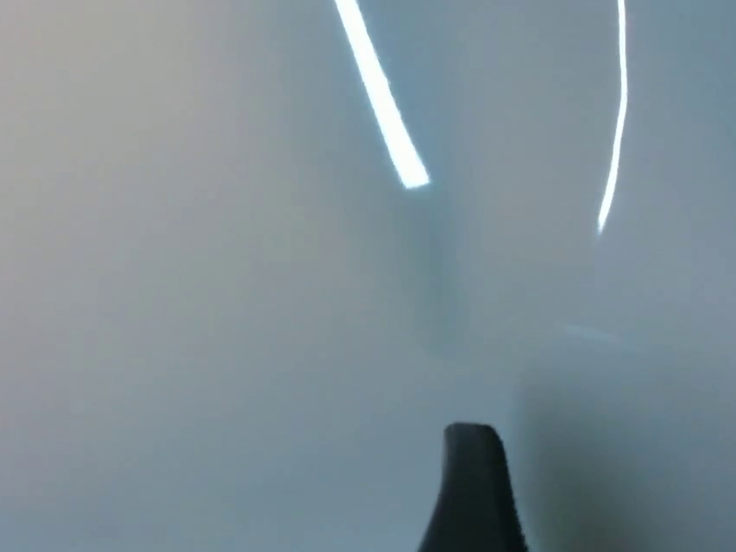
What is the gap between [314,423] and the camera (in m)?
0.156

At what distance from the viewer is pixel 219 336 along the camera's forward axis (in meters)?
0.159

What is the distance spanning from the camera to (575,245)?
13.5 centimetres

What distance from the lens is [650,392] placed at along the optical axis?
13.5cm

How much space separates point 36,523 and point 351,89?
12.3cm

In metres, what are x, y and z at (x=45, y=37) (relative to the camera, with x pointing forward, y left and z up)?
(0.155, 0.064, 0.047)

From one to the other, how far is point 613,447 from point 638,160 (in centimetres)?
5.0

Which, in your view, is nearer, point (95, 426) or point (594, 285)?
point (594, 285)

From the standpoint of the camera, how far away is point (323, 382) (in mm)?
154

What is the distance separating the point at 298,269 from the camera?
152 millimetres

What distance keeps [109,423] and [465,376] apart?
0.079 m

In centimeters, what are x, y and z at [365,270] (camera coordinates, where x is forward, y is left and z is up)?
(14.8, 0.0, 0.1)

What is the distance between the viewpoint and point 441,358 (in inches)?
5.80

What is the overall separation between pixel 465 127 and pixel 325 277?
0.039 metres

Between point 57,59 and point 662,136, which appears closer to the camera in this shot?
point 662,136

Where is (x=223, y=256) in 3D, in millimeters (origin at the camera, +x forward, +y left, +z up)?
(156, 29, 4)

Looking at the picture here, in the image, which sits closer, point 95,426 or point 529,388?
point 529,388

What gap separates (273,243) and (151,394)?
1.72 inches

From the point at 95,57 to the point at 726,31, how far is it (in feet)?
0.369

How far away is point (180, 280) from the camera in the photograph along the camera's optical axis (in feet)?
0.522

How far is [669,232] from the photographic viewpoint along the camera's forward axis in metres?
0.129
